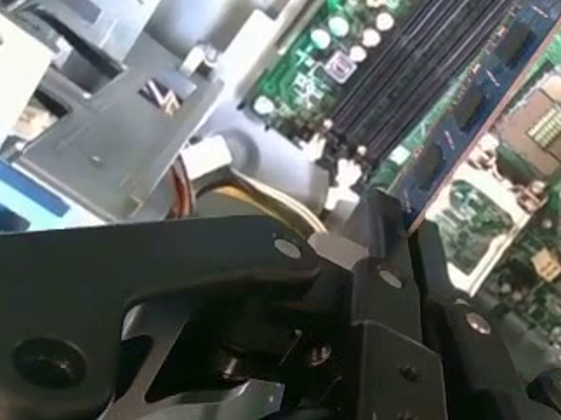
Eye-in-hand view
**Question:** whats closer to the camera the ram at (x=509, y=56) or the spot at (x=471, y=386)
Options: the spot at (x=471, y=386) | the ram at (x=509, y=56)
**Answer:** the spot at (x=471, y=386)

**Question:** What's the camera's distance to the spot at (x=145, y=384)?
Options: 5.6cm | 9.6cm
**Answer:** 9.6cm

**Question:** Give me the depth of the spot at (x=80, y=221).
Options: 6.4cm | 36.5cm | 11.4cm | 20.4cm
**Answer:** 20.4cm

**Question:** The spot at (x=247, y=176) vs the spot at (x=534, y=21): is the first one farther from the camera?
Options: Yes | No
**Answer:** Yes

